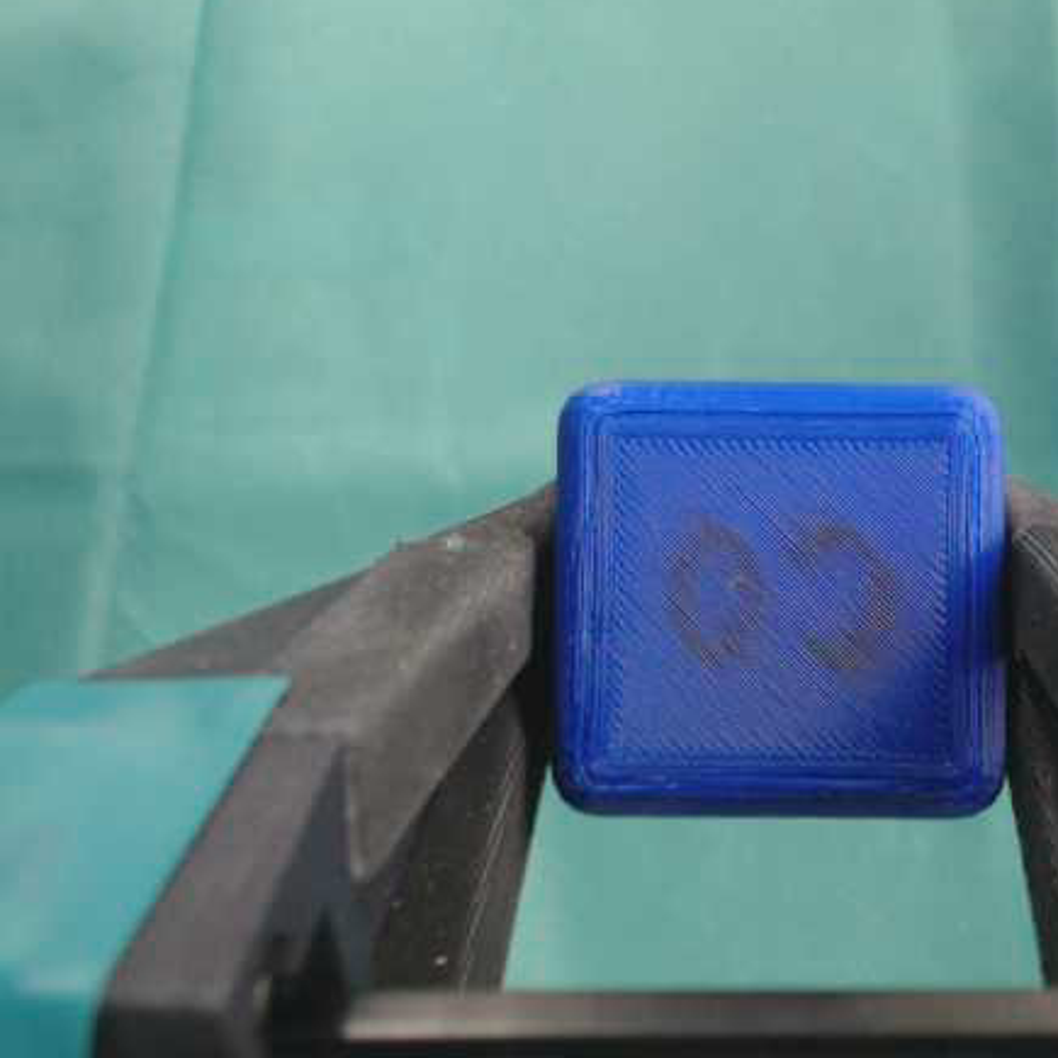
Input: Does the blue block at (781, 553) surpass 2 centimetres in width?
(A) No
(B) Yes
Output: B
